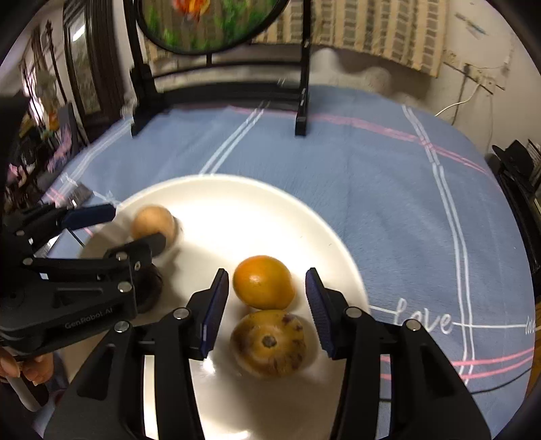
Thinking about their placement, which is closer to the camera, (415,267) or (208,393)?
(208,393)

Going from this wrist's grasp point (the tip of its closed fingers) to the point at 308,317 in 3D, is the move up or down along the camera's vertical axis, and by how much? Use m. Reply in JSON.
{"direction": "down", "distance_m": 0.031}

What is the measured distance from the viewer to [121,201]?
0.212 meters

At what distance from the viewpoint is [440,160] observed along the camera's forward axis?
23.3 cm

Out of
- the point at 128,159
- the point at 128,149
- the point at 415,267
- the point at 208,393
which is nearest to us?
the point at 208,393

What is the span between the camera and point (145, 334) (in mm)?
63

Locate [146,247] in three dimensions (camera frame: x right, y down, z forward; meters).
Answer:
(-0.081, 0.018, 0.121)

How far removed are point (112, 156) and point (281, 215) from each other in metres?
0.352

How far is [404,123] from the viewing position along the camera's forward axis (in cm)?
29.7

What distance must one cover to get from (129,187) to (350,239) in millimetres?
270

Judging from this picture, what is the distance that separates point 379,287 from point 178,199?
0.644 feet

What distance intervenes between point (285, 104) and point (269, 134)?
12.7 centimetres

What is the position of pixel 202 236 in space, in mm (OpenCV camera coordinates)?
(-59, 14, 179)

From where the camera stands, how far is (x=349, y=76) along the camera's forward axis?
2.329 feet

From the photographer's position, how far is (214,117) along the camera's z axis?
13.15 inches

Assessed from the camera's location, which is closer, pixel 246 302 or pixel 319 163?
pixel 246 302

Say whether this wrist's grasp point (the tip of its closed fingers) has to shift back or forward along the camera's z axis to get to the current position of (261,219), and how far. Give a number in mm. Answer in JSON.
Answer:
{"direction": "forward", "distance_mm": 45}

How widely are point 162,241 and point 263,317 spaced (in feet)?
0.334

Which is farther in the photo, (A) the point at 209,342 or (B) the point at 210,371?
(B) the point at 210,371

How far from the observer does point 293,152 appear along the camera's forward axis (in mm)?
267

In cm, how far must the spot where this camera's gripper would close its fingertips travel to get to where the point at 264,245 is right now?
4.2

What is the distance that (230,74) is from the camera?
33.95 inches

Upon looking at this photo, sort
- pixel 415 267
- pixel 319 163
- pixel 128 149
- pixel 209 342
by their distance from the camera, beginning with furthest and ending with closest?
pixel 128 149, pixel 319 163, pixel 415 267, pixel 209 342

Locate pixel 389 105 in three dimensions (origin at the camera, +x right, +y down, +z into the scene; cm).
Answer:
(26.7, -25.3, 34.7)

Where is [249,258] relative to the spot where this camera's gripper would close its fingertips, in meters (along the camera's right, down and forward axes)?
(-0.013, -0.012, 0.003)

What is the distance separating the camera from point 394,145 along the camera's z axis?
0.842ft

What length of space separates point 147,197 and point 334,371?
0.213 m
